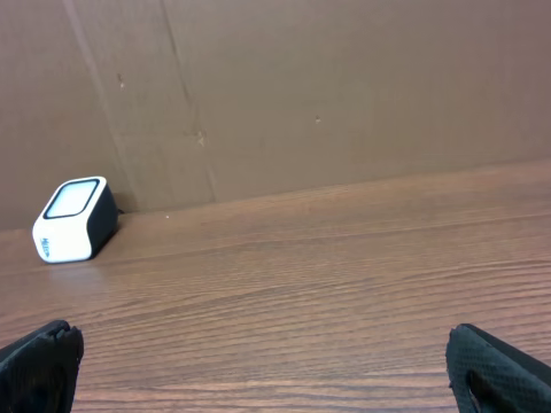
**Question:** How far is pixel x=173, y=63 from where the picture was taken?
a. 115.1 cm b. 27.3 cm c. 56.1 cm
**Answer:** c. 56.1 cm

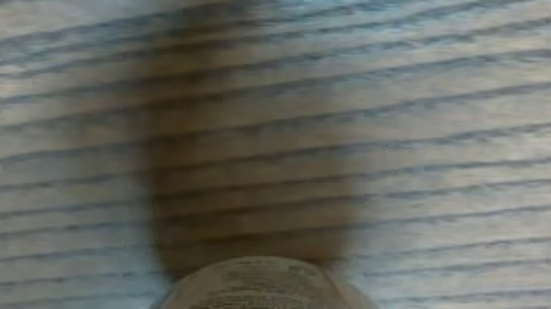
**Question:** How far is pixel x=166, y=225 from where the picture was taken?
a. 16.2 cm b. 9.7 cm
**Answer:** a. 16.2 cm

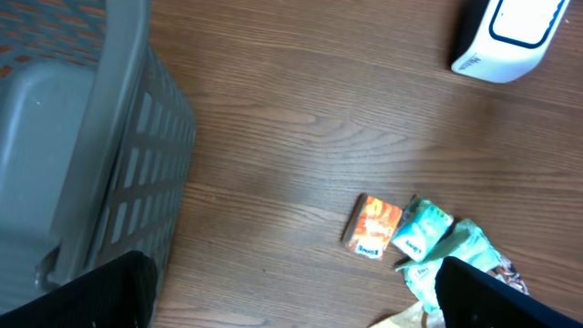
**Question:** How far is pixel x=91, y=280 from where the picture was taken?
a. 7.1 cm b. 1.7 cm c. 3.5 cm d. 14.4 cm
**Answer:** a. 7.1 cm

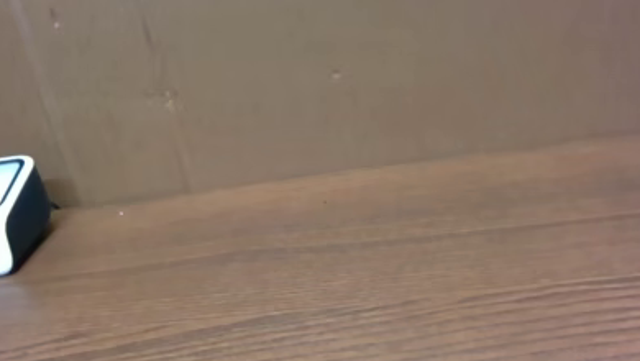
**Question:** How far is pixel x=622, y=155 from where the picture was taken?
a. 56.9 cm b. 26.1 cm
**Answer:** a. 56.9 cm

